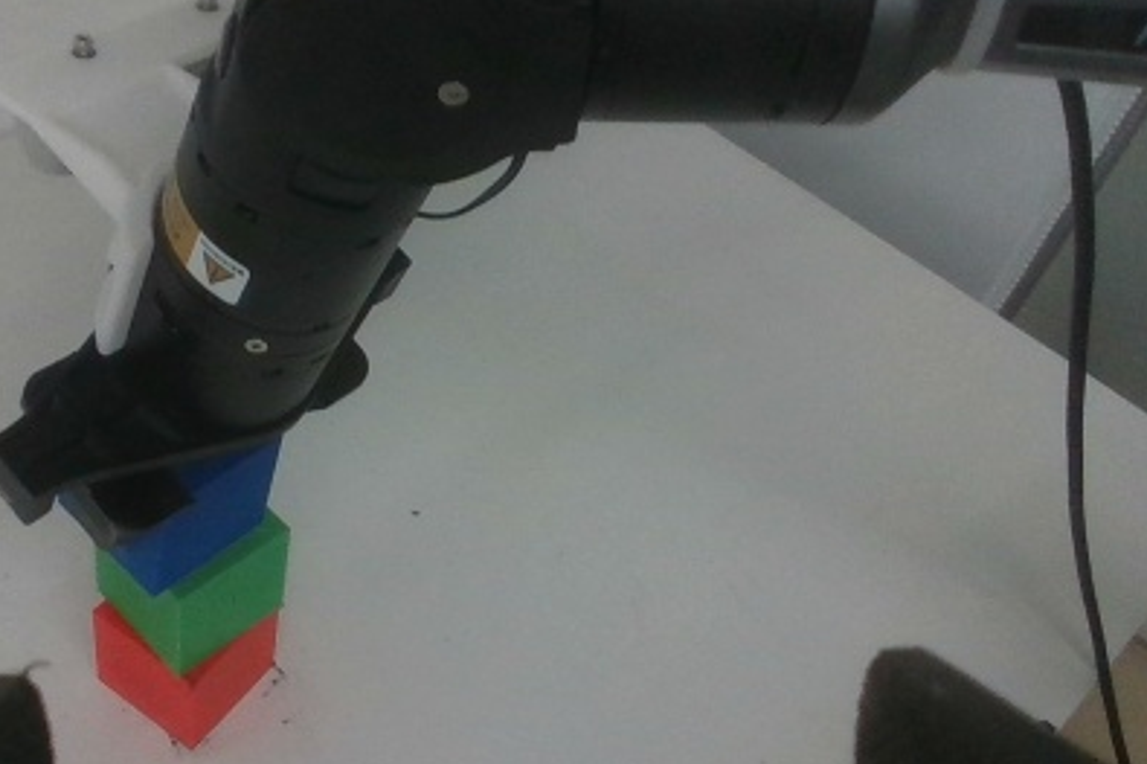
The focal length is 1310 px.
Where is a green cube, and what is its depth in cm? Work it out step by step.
Location: (190, 620)
Edges: (122, 618), (283, 579)
Span in the image = sqrt((283 - 122)**2 + (618 - 579)**2) = 166 px
Real span ~ 5.8 cm
Depth = focal length * real span / span in the image = 1310 * 5.8 / 166 = 45.8 cm
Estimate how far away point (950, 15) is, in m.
0.245
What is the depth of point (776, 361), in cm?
70.6
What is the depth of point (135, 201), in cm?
30.4
